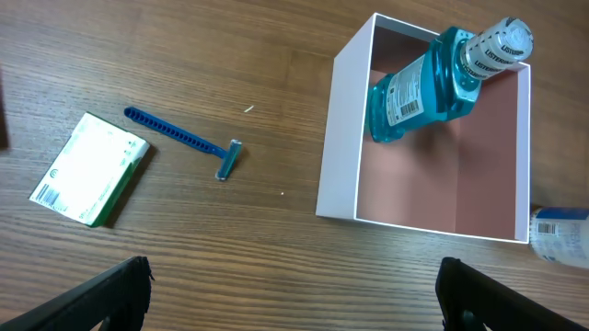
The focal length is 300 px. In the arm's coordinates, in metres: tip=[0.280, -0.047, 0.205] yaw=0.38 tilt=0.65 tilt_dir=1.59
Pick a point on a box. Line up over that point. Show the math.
Box: at (80, 187)
Where the gripper would land: (237, 229)
Offset right in the picture: about -0.135 m
Offset up in the picture: about 0.038 m
Picture right, in the arm's axes = (cos(yaw), sin(yaw)) = (cos(0.38), sin(0.38)) = (0.929, 0.371)
Picture up, in the arm's axes = (-sin(yaw), cos(yaw)) = (-0.371, 0.929)
Move = offset right * picture right + offset up * picture up = -0.135 * (0.929, 0.371) + 0.038 * (-0.371, 0.929) = (-0.140, -0.015) m
Goal = tip + move = (0.280, -0.047) + (-0.140, -0.015) = (0.140, -0.062) m
Distance to move = sqrt((-0.140)^2 + (-0.015)^2) = 0.141 m
Lined up to begin with (within 0.02 m)? 0.141 >= 0.02, so no
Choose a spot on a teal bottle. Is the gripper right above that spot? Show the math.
Teal bottle: at (421, 96)
Where the gripper would land: (237, 229)
Offset right in the picture: about 0.149 m
Offset up in the picture: about 0.120 m
Picture right, in the arm's axes = (cos(yaw), sin(yaw)) = (cos(0.38), sin(0.38)) = (0.929, 0.371)
Picture up, in the arm's axes = (-sin(yaw), cos(yaw)) = (-0.371, 0.929)
Move = offset right * picture right + offset up * picture up = 0.149 * (0.929, 0.371) + 0.120 * (-0.371, 0.929) = (0.094, 0.167) m
Goal = tip + move = (0.280, -0.047) + (0.094, 0.167) = (0.374, 0.120) m
Distance to move = sqrt(0.094^2 + 0.167^2) = 0.192 m
Lined up (within 0.02 m)? 0.192 >= 0.02, so no
